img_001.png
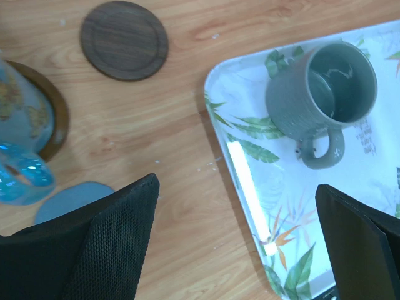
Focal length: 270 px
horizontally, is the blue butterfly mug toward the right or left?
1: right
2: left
2
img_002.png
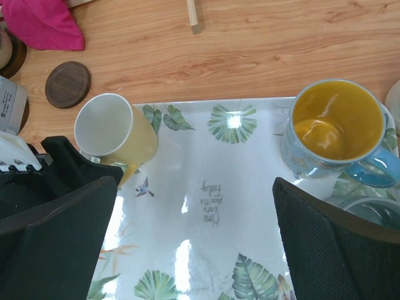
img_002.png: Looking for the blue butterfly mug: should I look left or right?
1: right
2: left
1
